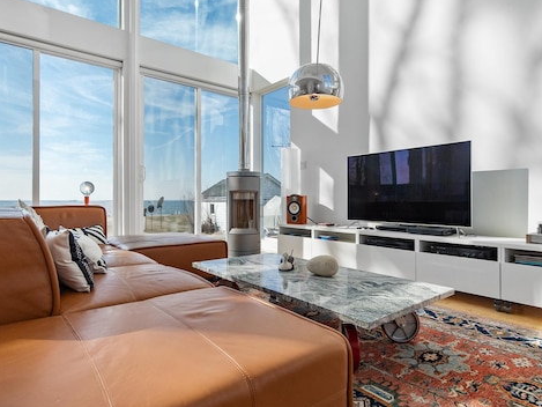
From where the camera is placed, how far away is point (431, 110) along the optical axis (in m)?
3.35

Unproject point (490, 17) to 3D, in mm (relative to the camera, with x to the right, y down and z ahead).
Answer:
(1866, -1575, 2915)

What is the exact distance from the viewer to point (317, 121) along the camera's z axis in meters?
4.62

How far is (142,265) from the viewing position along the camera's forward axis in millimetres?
2193

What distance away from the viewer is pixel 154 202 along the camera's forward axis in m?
4.85

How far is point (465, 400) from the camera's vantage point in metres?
1.36

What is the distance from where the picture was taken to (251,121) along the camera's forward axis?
5.77m

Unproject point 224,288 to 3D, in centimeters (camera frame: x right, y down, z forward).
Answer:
(-22, 40, 163)

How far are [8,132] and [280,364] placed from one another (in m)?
4.23

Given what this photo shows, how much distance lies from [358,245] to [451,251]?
2.95 feet

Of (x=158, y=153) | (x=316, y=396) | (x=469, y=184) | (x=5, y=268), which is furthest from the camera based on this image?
(x=158, y=153)

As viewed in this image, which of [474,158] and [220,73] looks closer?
[474,158]

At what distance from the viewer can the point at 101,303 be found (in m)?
1.42

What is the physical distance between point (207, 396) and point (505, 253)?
2.49 metres

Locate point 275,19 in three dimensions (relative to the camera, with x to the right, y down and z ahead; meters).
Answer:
(0.07, -2.79, 5.24)

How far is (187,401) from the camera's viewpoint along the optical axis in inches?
29.6

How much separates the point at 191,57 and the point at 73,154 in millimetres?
2168

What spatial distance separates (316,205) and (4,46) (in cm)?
399

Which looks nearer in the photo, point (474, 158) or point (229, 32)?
point (474, 158)

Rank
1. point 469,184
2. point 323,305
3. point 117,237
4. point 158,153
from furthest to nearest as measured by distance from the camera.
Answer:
point 158,153 > point 117,237 > point 469,184 > point 323,305

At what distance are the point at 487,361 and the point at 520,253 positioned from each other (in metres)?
1.11

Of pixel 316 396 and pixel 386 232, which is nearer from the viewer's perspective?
pixel 316 396

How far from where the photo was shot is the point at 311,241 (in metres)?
4.02
